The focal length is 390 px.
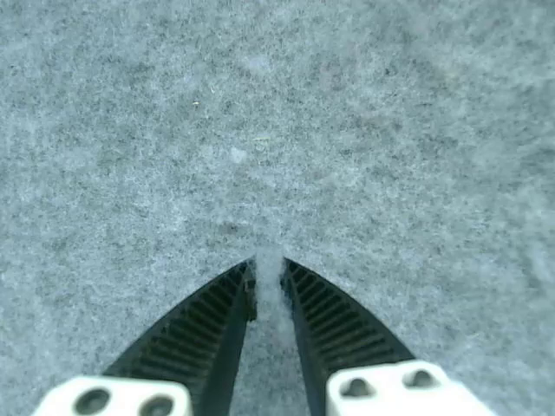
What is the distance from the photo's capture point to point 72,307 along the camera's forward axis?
15.2cm

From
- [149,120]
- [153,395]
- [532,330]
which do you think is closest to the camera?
[153,395]

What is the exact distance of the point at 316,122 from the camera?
0.437 feet

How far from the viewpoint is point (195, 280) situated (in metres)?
0.141

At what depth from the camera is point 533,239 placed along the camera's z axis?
0.118 metres

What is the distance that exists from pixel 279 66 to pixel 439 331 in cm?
10.2

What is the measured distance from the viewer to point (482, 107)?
0.402ft

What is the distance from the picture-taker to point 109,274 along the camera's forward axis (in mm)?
149

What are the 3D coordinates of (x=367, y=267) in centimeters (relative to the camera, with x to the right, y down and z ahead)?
(3.0, 2.0, 12.9)

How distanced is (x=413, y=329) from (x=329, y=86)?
0.084 metres

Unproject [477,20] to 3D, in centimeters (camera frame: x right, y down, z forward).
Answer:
(6.3, -5.9, 12.3)

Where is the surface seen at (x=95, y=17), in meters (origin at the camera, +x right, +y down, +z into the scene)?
(-0.071, -0.074, 0.154)

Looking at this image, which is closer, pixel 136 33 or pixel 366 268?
pixel 366 268

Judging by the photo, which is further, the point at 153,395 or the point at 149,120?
the point at 149,120

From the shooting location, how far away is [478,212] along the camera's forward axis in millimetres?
122

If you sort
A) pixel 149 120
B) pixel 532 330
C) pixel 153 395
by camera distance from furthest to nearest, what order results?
pixel 149 120 → pixel 532 330 → pixel 153 395

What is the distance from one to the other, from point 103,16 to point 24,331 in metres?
0.128

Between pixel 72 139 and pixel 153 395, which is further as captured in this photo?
pixel 72 139

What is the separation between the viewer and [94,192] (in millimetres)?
151

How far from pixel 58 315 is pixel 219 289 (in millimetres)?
82

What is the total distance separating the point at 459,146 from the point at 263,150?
64 mm

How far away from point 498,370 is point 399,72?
98 mm

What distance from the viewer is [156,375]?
0.257ft
